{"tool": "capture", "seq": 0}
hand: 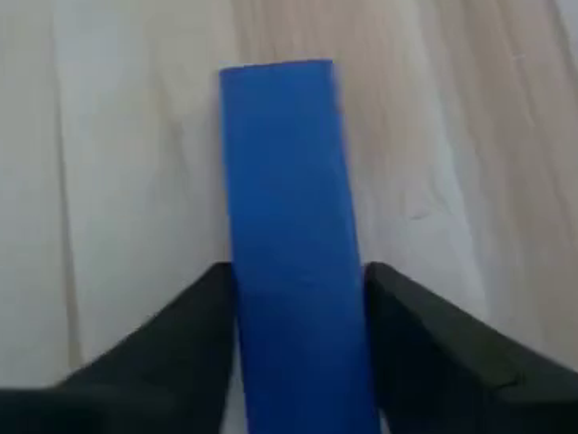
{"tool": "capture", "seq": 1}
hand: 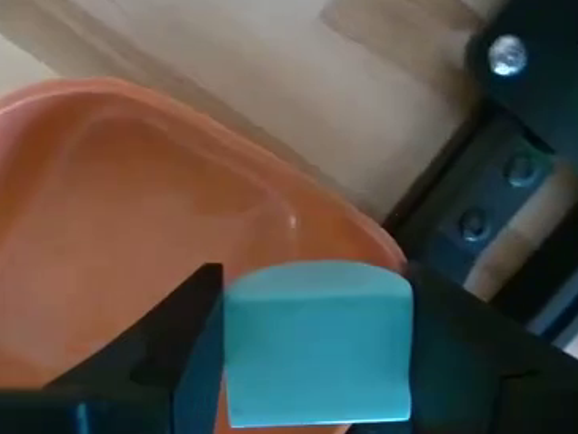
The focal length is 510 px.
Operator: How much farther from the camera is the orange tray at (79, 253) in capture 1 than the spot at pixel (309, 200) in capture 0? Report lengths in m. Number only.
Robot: 0.065
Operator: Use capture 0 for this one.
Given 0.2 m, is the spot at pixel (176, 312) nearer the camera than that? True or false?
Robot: True
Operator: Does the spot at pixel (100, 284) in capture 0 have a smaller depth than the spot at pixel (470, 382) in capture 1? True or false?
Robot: False
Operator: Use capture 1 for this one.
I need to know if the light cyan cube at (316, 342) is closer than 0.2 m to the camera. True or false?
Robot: True
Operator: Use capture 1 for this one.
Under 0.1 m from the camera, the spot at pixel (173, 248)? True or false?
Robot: False
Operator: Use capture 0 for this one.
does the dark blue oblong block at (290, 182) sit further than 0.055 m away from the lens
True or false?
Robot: True
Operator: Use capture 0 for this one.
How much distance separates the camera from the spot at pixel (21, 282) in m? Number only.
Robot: 0.101
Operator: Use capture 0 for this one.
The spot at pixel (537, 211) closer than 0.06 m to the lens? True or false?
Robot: False
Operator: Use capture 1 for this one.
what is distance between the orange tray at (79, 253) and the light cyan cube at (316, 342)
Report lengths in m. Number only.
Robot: 0.098
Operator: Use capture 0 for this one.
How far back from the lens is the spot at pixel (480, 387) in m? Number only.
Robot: 0.063
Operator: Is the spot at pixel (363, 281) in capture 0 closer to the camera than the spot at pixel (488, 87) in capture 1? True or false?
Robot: True
